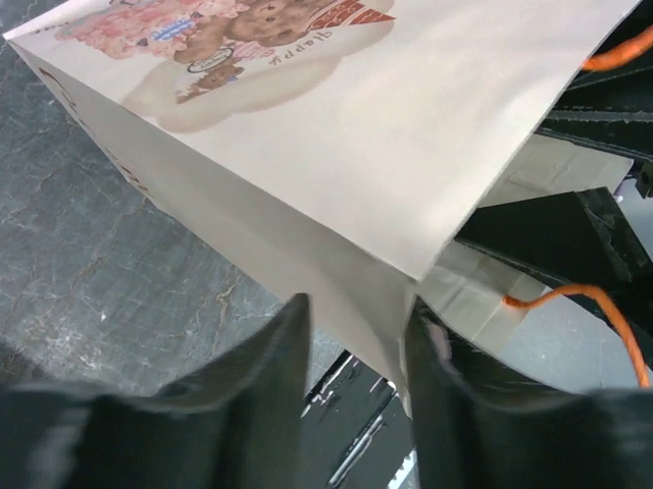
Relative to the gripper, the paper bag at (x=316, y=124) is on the left.
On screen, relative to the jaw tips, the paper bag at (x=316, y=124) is higher.
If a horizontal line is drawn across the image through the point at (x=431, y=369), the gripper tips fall above it.
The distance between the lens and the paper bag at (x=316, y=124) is 12.2 centimeters.
